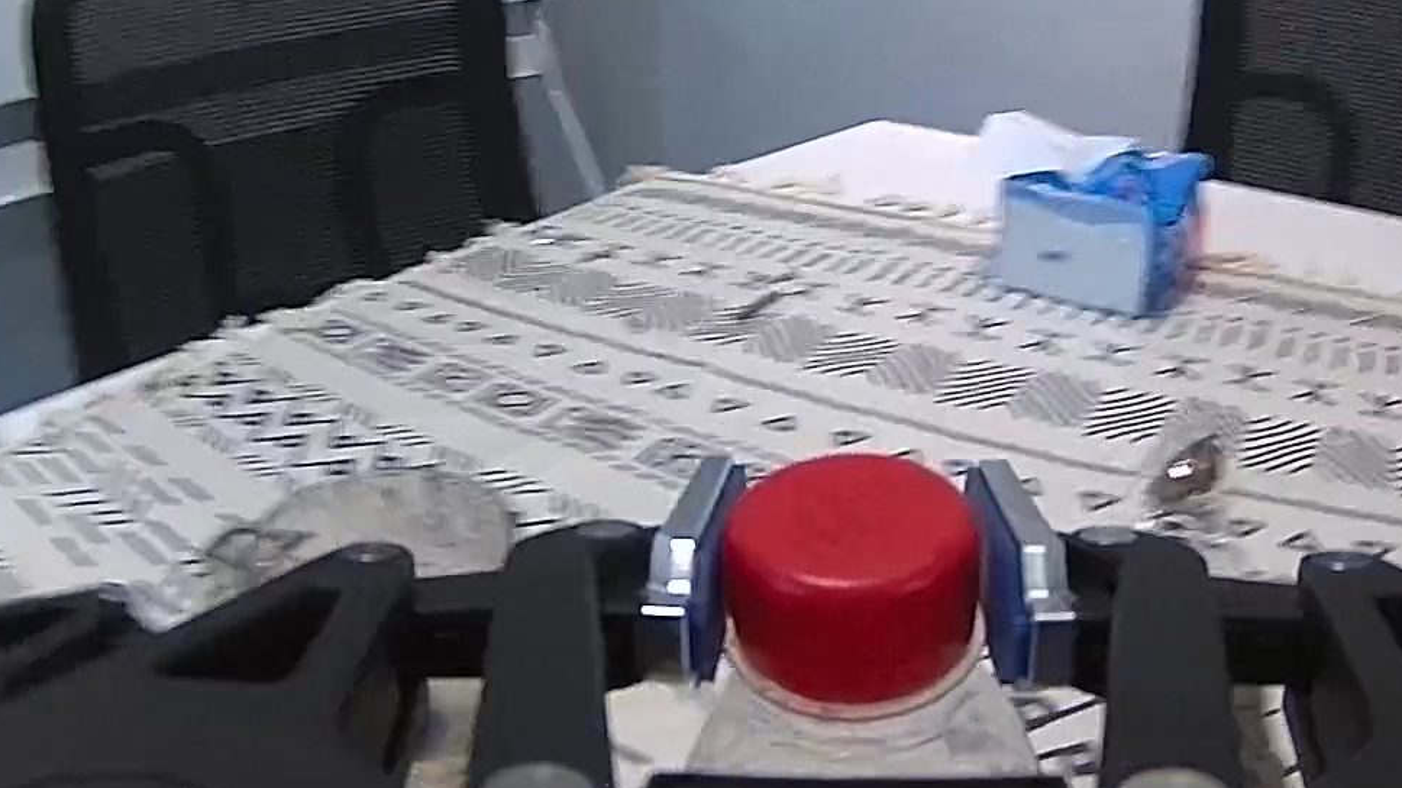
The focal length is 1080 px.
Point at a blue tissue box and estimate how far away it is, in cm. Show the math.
Pixel: (1110, 238)
Edges: (1087, 308), (1105, 160)
Size in the image = √((1105 - 1087)² + (308 - 160)²) = 149 px
Physical size ≈ 9.6 cm
Distance from the camera = focal length × physical size / size in the image = 1080 × 9.6 / 149 = 69.6 cm
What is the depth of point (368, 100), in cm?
91.8
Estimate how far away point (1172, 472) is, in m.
0.43
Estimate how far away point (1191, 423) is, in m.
0.51
